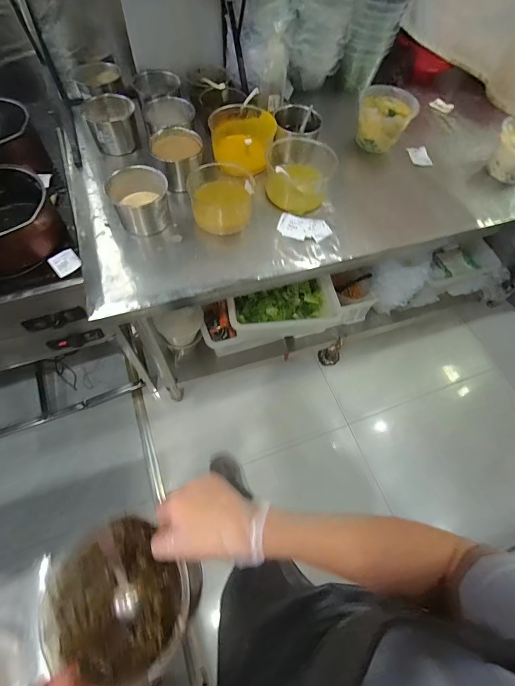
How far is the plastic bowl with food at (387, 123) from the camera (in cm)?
98.6
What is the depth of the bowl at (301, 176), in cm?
87.2
